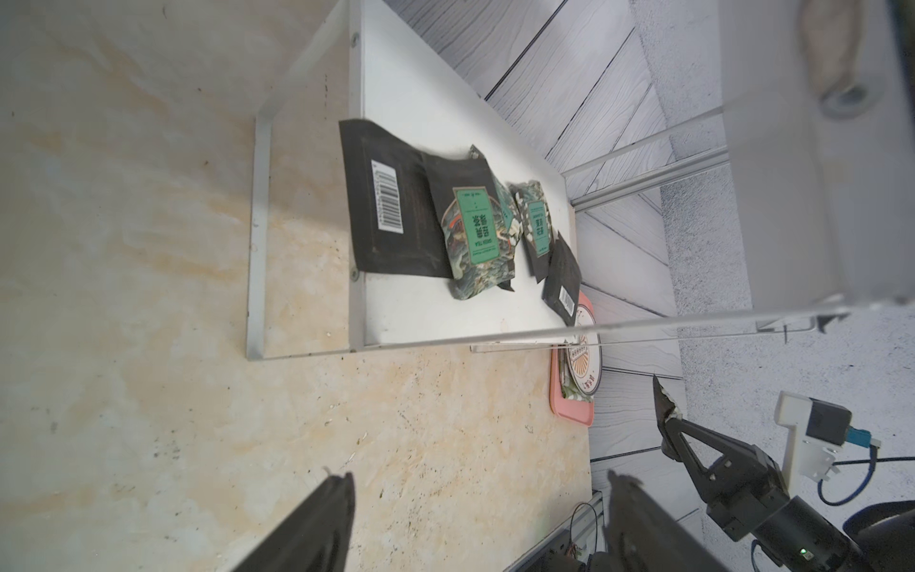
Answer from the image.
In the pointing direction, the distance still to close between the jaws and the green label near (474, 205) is 6.6 in.
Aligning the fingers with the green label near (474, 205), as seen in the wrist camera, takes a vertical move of 1.7 in up.
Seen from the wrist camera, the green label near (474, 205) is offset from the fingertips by 0.2 in right.
